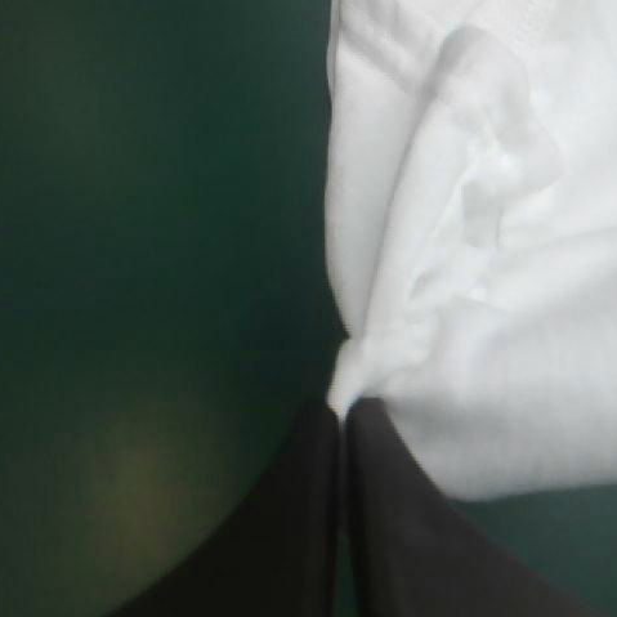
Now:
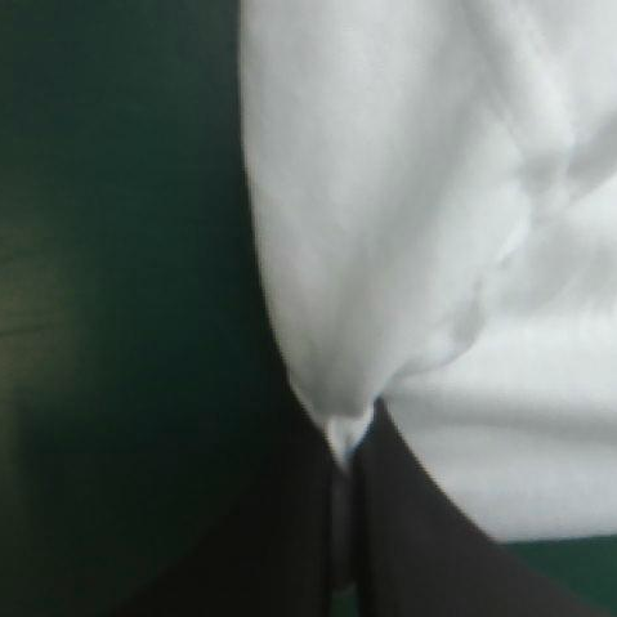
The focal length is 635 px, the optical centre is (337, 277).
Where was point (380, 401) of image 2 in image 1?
moved
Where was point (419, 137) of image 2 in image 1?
out of view
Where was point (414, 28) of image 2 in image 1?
out of view
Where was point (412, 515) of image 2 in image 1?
on the gripper
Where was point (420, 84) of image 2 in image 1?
out of view
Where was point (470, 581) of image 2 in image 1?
on the gripper
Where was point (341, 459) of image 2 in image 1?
on the gripper
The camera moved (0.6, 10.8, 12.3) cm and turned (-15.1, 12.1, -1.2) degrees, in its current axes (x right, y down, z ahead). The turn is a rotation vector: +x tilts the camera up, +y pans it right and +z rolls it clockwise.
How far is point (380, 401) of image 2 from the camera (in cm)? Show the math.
Match in image 1: it moved, so can't triangulate
Depth by eye ≈ 11.5 cm
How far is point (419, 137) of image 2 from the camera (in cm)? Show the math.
Match in image 1: out of view, so can't triangulate
Depth by eye ≈ 12.3 cm
